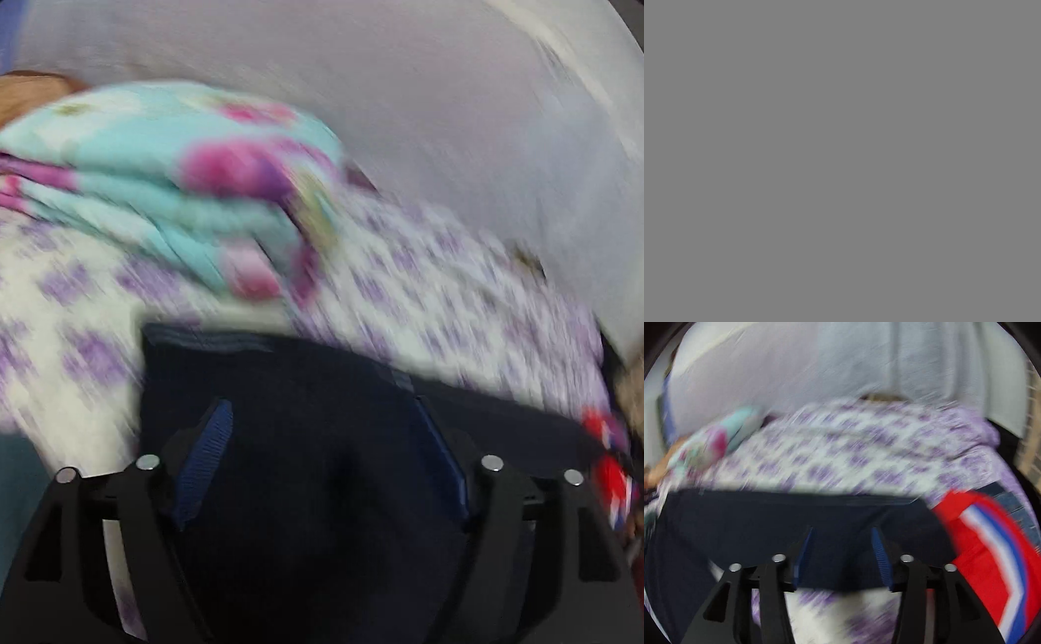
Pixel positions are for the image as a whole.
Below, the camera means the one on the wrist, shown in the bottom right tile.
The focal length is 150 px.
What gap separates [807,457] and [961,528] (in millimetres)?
373

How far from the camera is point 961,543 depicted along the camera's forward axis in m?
0.141

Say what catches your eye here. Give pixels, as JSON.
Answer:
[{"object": "red striped garment", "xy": [991, 545]}]

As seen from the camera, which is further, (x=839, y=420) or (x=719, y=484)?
(x=839, y=420)

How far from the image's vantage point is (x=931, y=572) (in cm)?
6.2

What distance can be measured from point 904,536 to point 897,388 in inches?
19.70

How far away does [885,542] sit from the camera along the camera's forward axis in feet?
0.305

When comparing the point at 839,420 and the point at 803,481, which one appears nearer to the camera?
the point at 803,481

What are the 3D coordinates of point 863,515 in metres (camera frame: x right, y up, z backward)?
(0.031, -0.036, -0.232)

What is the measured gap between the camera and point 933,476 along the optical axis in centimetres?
31.2

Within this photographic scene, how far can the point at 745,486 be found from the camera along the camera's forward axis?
313mm

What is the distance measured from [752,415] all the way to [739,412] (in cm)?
7.6

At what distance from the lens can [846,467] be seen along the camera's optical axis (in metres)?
0.340

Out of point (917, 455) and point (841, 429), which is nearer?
point (917, 455)

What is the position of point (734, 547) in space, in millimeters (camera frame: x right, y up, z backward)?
(-163, -84, -176)

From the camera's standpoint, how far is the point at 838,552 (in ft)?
0.588

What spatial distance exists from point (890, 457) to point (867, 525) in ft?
0.708

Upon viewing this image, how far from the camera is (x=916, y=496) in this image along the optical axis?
0.876 ft
